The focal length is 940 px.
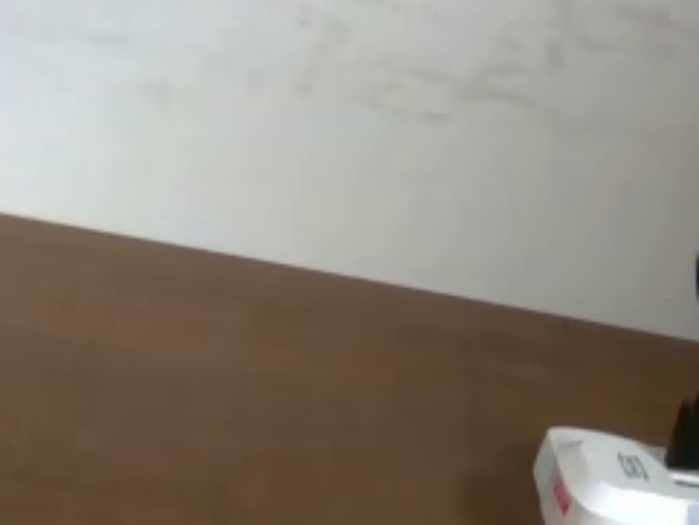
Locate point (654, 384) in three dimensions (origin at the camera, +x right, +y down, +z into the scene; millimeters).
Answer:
(178, 74, 589)

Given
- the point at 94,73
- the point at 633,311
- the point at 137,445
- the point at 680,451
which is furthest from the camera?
the point at 633,311

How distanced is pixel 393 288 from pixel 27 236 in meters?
0.242

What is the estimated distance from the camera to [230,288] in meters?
0.583

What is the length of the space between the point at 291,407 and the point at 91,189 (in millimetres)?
234

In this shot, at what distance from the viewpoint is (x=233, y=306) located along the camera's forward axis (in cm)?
56.3

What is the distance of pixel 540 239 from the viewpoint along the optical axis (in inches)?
25.51

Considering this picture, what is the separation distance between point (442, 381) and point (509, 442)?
0.193 feet

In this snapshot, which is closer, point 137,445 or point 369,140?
point 137,445

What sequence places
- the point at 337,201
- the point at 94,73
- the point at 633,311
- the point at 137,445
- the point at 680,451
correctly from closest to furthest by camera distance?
the point at 680,451 < the point at 137,445 < the point at 94,73 < the point at 337,201 < the point at 633,311

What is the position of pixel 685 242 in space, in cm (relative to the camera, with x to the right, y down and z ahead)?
(21.4, -1.1, 65.6)

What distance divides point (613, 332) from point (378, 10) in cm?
25.9

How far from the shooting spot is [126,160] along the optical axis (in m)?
0.607

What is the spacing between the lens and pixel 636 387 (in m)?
0.579

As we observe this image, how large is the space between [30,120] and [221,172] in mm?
128

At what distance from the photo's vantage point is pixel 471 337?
23.38 inches

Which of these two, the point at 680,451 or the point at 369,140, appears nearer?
the point at 680,451

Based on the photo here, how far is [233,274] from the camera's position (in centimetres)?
60.3

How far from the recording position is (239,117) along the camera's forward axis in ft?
1.975

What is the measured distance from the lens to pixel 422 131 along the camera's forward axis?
2.019ft

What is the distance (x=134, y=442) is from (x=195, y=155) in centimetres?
24.9

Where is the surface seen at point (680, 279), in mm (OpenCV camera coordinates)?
(215, 14, 666)

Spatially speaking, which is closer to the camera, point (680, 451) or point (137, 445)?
point (680, 451)
